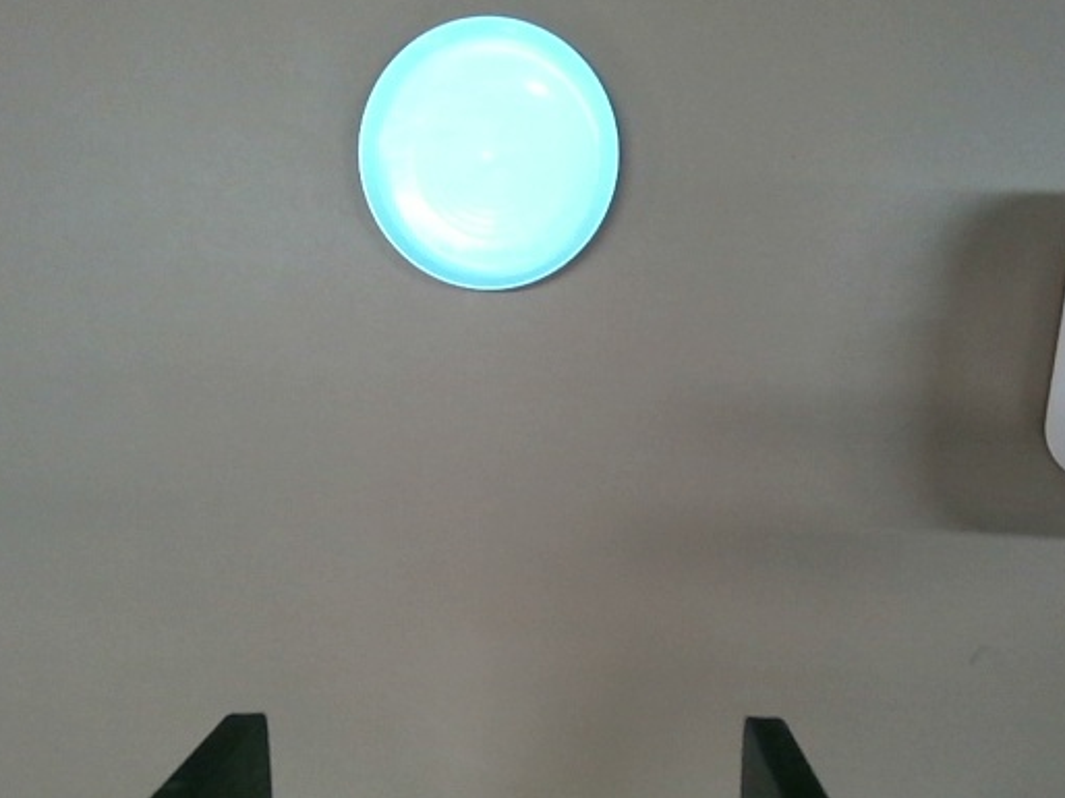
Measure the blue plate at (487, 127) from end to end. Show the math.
Physical span ≈ 18.5 cm
Endpoints: (488, 17), (488, 289)
Apparent span = 289 − 17 = 272 px
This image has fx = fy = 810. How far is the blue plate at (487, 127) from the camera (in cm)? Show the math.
Depth = focal length × physical span ÷ apparent span = 810 × 18.5 ÷ 272 = 55.1 cm
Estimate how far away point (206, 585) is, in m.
0.655
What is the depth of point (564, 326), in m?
0.606
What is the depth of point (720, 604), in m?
0.646
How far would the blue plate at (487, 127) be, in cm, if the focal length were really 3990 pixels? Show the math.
Depth = focal length × physical span ÷ apparent span = 3990 × 18.5 ÷ 272 = 271.4 cm
